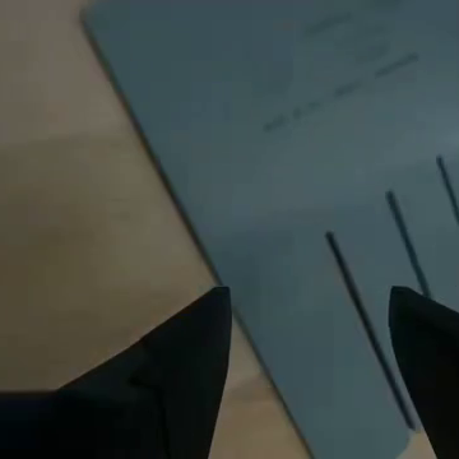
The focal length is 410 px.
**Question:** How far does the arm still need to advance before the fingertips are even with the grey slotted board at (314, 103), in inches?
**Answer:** 2.8 inches

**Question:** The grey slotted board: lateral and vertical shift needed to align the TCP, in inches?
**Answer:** 0.2 inches to the right, 1.9 inches up

